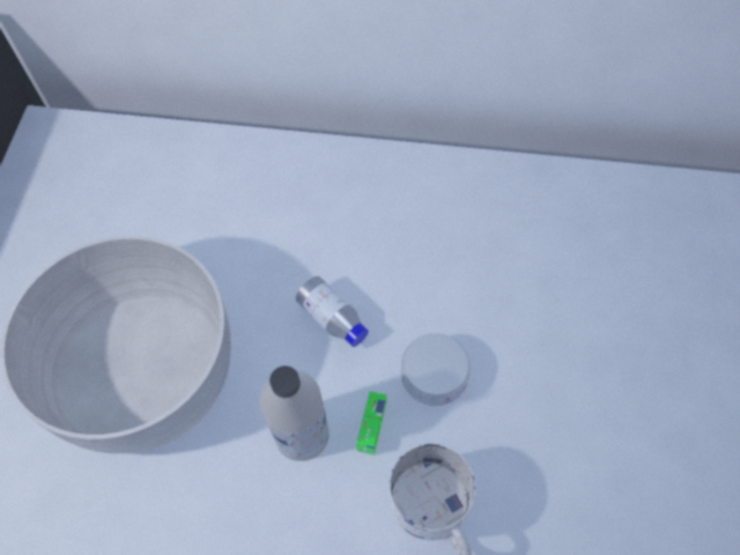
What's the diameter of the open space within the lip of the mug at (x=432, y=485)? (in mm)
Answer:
90
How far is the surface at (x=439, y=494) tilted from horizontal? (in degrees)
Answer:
0
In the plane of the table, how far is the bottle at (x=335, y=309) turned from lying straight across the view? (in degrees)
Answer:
46
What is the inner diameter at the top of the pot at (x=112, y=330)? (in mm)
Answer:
242
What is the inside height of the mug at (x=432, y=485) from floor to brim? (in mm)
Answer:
70
